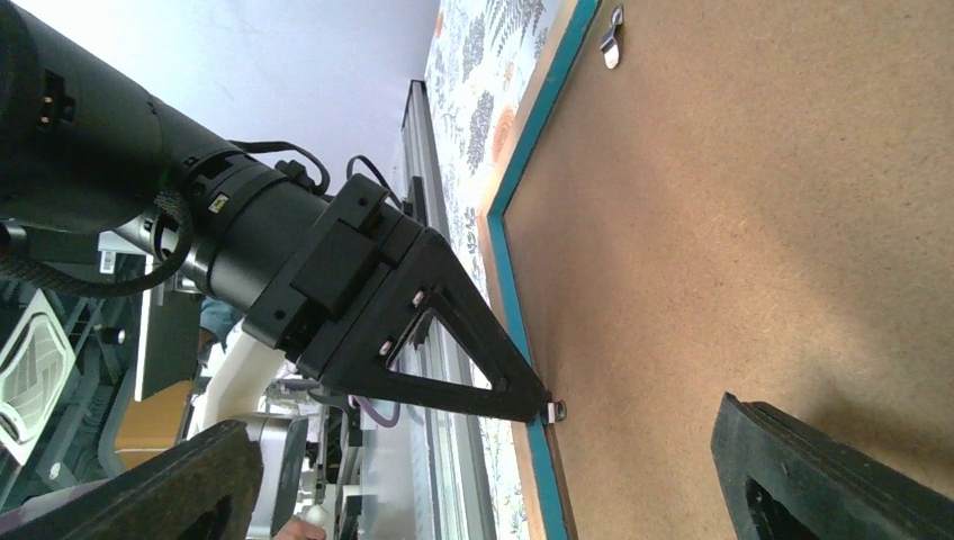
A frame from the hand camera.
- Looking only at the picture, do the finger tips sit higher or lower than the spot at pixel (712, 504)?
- higher
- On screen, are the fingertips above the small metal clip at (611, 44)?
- no
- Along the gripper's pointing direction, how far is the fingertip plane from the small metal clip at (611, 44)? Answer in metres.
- 0.124 m
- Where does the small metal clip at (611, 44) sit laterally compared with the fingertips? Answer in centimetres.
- 4.3 cm to the right
